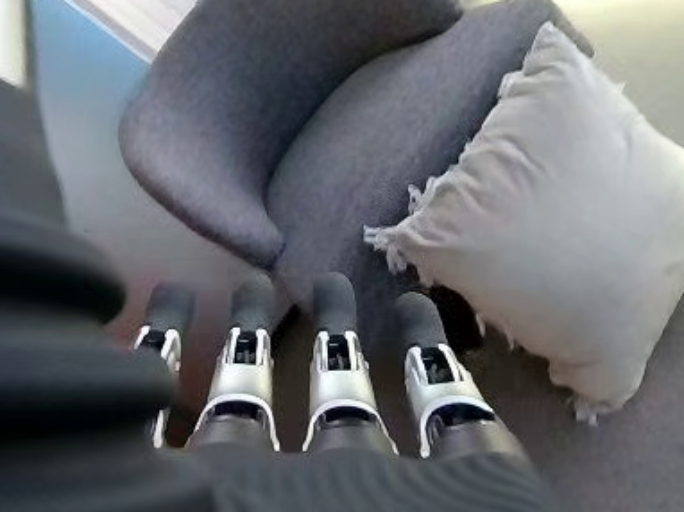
How far away does the cushion located at x=582, y=224 sit from the point where this was shot (cm)? Leave out the unit.
Answer:
79
How far away does the surface at x=661, y=106 sit from the point where this was shot (cm)? Leave out the unit.
Answer:
115
How far away does the surface at x=239, y=183 sit from the point where this was shot (cm)? Leave out the unit.
Answer:
120
How far away does the surface at x=326, y=190 sit from the point where this was shot (cm)? Leave out the unit.
Answer:
101
How far away does the surface at x=491, y=208 sit from the point where this was shot (cm)? Leave out the unit.
Answer:
78
How far away does the surface at x=108, y=54 sit from the point where this was shot (cm)? Leave out the unit.
Answer:
133
Give me the depth of the surface at x=224, y=67. (Unit: cm) Leave out the unit.
Answer:
131
What distance separates the surface at x=138, y=92 from the camera (cm)? Leave out the unit.
Answer:
127
